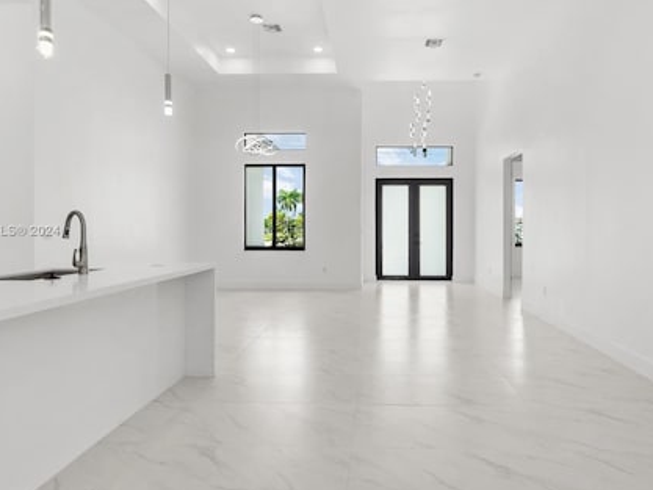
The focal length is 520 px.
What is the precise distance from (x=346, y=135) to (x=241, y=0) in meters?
3.58

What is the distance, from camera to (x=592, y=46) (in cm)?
462

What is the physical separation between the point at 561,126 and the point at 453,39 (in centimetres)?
179

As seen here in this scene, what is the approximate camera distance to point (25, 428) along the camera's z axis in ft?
7.35

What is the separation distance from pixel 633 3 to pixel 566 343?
2.97m

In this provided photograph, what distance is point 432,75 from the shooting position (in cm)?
772

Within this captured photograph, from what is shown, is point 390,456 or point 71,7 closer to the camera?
point 390,456

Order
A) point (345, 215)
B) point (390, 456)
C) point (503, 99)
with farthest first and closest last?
point (345, 215), point (503, 99), point (390, 456)

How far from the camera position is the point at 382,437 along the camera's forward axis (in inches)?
107

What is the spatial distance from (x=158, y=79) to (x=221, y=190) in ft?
7.81

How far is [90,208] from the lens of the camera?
6165 millimetres

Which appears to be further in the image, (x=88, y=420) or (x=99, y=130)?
(x=99, y=130)

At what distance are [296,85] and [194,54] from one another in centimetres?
209

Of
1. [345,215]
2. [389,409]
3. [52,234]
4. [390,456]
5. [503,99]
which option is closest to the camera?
[390,456]

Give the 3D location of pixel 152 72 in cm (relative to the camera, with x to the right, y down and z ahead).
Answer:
(-249, -249, 762)

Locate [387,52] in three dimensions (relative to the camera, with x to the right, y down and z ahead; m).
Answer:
(0.82, -2.55, 6.79)

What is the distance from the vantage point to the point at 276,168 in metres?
9.58

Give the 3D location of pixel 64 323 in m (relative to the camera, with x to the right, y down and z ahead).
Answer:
(-1.22, 0.37, 2.55)

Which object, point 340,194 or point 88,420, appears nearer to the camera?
point 88,420

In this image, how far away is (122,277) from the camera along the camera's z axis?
2.75 m

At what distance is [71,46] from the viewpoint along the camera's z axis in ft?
18.9

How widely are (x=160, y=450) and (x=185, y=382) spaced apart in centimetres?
118

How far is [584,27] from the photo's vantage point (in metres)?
4.78
